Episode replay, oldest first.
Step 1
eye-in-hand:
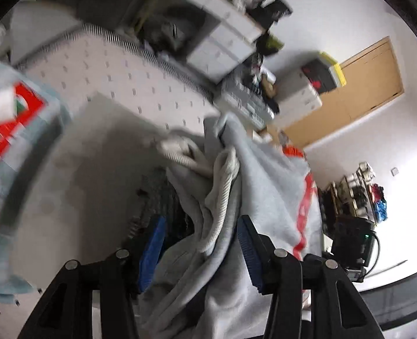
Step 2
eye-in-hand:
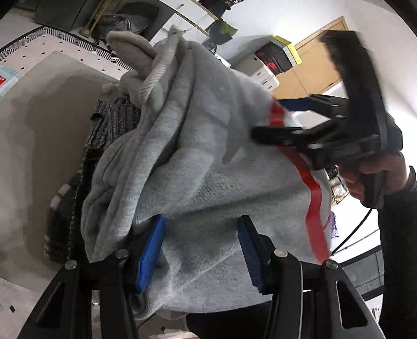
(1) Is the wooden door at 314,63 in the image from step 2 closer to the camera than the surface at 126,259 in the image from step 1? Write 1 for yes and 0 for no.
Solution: 0
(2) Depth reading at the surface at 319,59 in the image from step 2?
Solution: About 5 feet
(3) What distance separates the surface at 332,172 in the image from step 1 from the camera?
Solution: About 6 feet
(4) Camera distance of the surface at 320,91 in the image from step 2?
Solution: About 6 feet
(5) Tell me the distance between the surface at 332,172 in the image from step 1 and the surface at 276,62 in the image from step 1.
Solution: About 5 feet
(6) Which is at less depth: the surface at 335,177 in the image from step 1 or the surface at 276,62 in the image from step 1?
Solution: The surface at 276,62 in the image from step 1
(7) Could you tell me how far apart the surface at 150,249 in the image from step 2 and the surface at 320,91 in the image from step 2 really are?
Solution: About 9 feet
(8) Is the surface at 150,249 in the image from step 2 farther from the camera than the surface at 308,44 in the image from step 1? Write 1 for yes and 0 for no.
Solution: 0
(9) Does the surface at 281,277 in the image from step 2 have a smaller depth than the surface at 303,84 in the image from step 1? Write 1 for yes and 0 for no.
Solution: 1
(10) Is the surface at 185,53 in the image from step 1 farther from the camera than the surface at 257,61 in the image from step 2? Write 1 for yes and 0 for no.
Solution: 0
